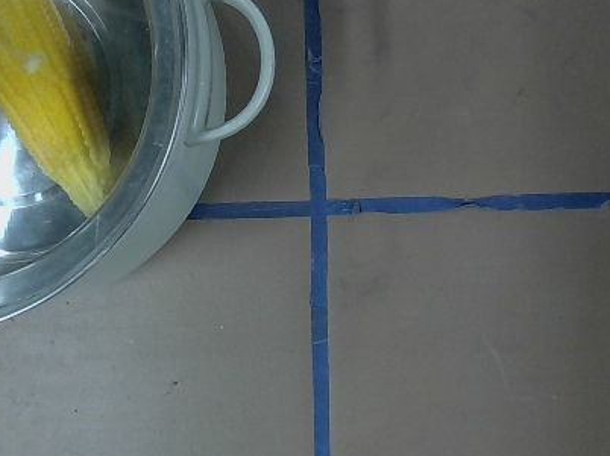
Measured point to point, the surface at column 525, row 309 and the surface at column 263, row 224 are seventeen centimetres apart.
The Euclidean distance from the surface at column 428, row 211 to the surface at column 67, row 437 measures twenty-seven centimetres.
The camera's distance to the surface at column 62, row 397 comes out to forty-four centimetres.
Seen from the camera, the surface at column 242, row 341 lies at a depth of forty-four centimetres.
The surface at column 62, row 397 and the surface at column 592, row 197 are thirty-five centimetres apart.
